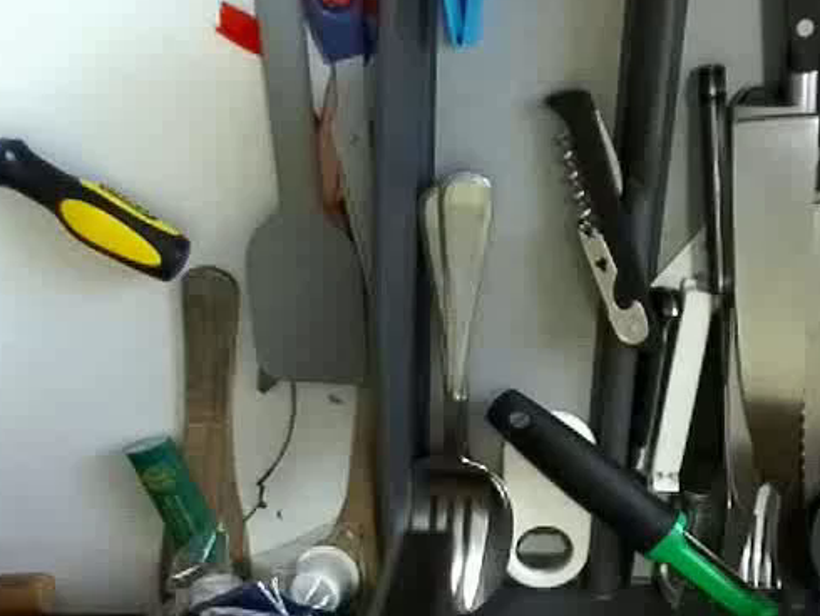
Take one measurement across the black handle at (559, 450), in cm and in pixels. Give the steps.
Physical size ≈ 10.9 cm
Edges: (495, 397), (663, 538)
Apparent size = √((663 − 495)² + (538 − 397)²) = 219 px
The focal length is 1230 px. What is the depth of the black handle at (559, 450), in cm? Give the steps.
Distance = focal length × physical size / apparent size = 1230 × 10.9 / 219 = 61.2 cm
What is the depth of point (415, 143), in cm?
53.3
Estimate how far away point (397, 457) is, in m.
0.59
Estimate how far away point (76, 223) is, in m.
0.56
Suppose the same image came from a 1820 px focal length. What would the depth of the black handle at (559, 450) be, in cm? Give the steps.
Distance = focal length × physical size / apparent size = 1820 × 10.9 / 219 = 90.6 cm
